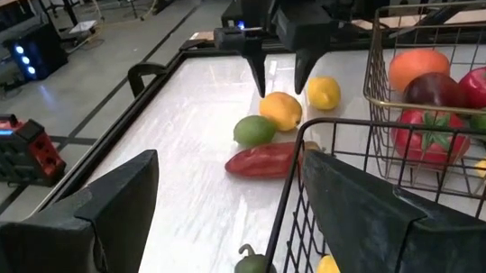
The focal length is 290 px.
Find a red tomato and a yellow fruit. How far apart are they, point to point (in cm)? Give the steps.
Red tomato: pixel (435, 143), depth ≈ 29.7 cm
Yellow fruit: pixel (281, 109), depth ≈ 42.7 cm
Gap across the image ≈ 13.0 cm
Depth gap = 42.7 - 29.7 = 13.0 cm
Distance = √(gap across the image² + depth gap²) = √(13.0² + 13.0²) = 18.4 cm
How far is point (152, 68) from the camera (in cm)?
66.7
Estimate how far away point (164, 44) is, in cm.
323.3
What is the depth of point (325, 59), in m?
0.602
